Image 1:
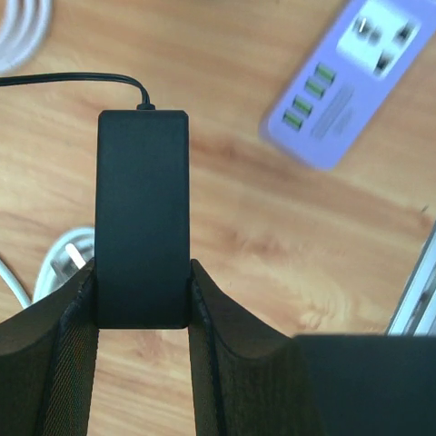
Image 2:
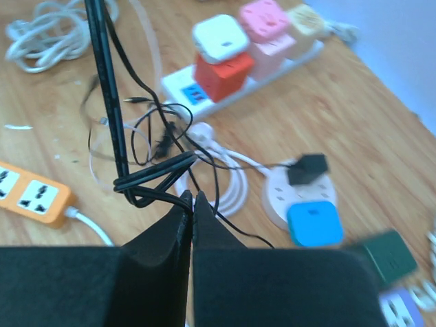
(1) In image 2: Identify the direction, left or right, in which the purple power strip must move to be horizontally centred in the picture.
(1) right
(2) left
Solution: (2) left
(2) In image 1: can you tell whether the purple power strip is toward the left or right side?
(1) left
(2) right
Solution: (2) right
